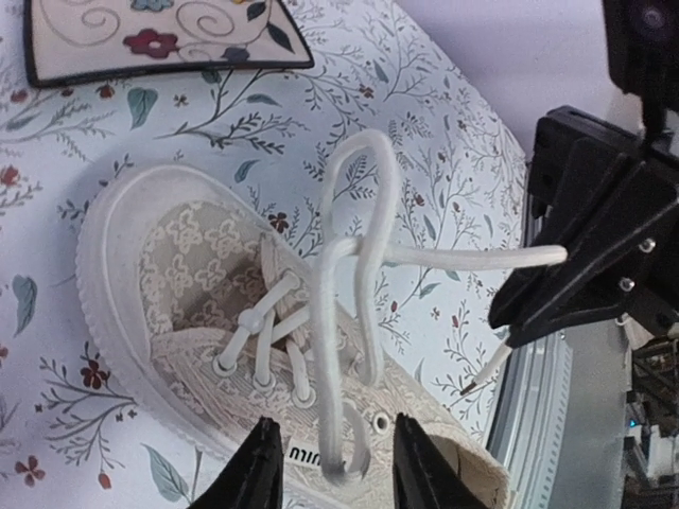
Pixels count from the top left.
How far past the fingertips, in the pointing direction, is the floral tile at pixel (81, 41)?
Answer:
136mm
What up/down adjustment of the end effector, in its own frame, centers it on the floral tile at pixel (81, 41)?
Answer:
135mm up
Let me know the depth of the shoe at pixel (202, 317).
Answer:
142mm
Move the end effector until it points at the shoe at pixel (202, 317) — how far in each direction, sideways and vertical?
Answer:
56mm to the left, then 1mm up
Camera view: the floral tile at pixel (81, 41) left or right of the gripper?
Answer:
Left
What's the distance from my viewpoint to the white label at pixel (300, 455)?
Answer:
72mm
